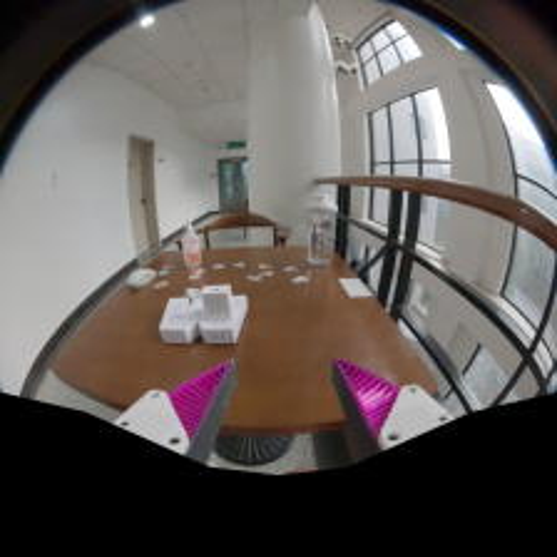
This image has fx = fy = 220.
- depth diff the spot at pixel x=299, y=140 - the round brown wooden table at x=299, y=349: 106.8 centimetres.
- nearer of the spot at pixel x=110, y=207 and the spot at pixel x=130, y=207: The spot at pixel x=110, y=207.
- the spot at pixel x=371, y=409 depth from viewpoint: 8.4 centimetres.
- farther item, the spot at pixel x=138, y=264 vs the spot at pixel x=170, y=379: The spot at pixel x=138, y=264.
- distance from camera to the spot at pixel x=344, y=294: 48.5 centimetres.
- range the spot at pixel x=110, y=207 to the round brown wooden table at x=299, y=349: 296.2 centimetres.
